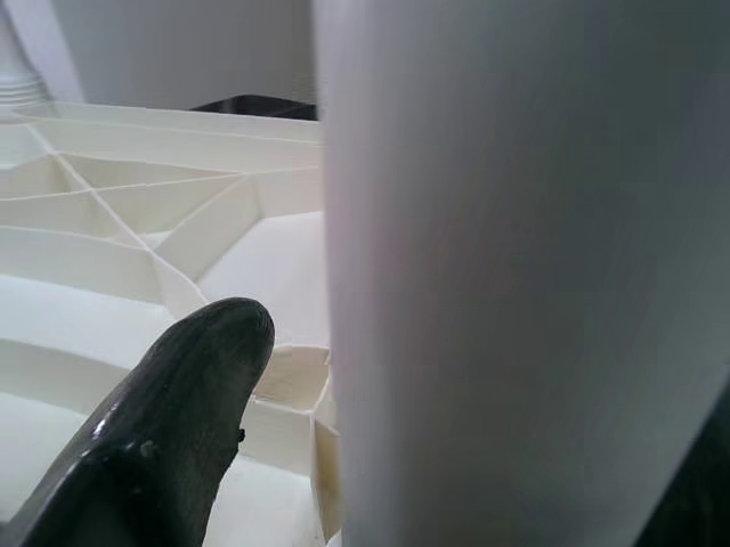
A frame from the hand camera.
**What's the distance to the spot at pixel x=215, y=413 from the camera position?**
0.072 metres

**Please tell me whether the spot at pixel x=176, y=394 or the spot at pixel x=237, y=418 is farther from the camera.**
The spot at pixel x=237, y=418

**I want to know how far the spot at pixel x=581, y=123 is from the spot at pixel x=177, y=386.**
0.061 metres

**Distance of the spot at pixel x=177, y=386 from the lens?**
0.065 metres

**I need the actual distance from the spot at pixel x=237, y=418 to the spot at pixel x=225, y=426, not the on-screen one.**
0.008 metres

**In terms of depth, which comes first from the camera: the spot at pixel x=581, y=123 or the spot at pixel x=216, y=321?**
The spot at pixel x=581, y=123

**Give the depth of the spot at pixel x=225, y=426 relative to the camera.**
0.076 metres

**Could you work out the distance between the spot at pixel x=215, y=413 and the spot at pixel x=216, y=321?**
0.016 metres

